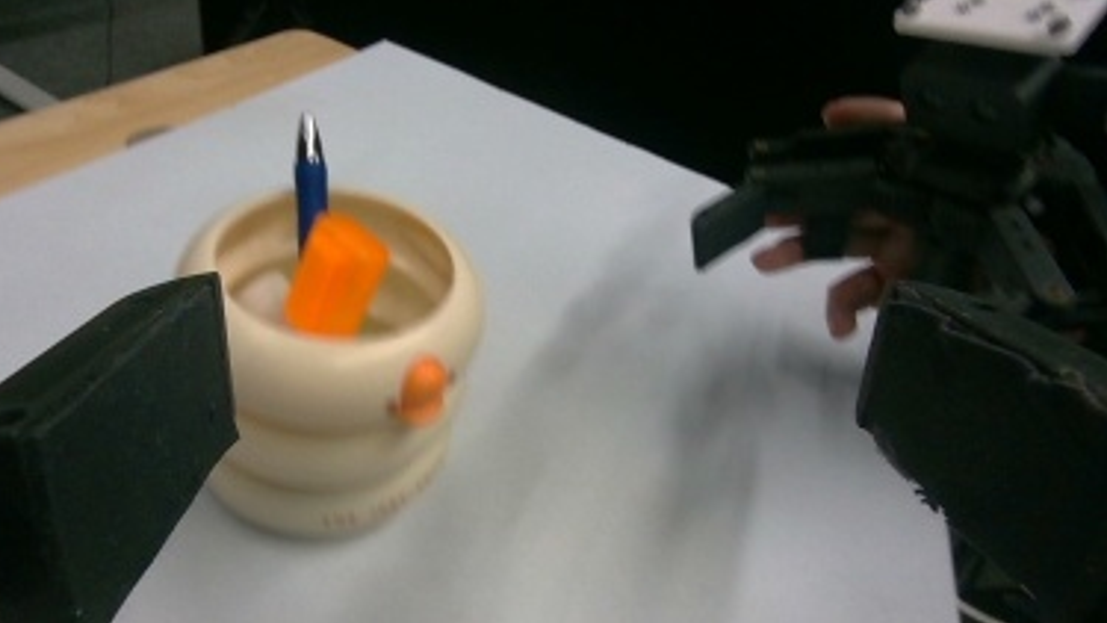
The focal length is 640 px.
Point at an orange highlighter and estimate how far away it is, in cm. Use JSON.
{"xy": [343, 267], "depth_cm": 20.5}
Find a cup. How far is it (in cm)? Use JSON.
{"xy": [346, 400], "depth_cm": 18.3}
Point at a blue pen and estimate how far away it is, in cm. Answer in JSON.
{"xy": [311, 166], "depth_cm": 22.1}
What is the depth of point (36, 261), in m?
0.311
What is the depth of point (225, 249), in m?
0.221
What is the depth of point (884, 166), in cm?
25.3
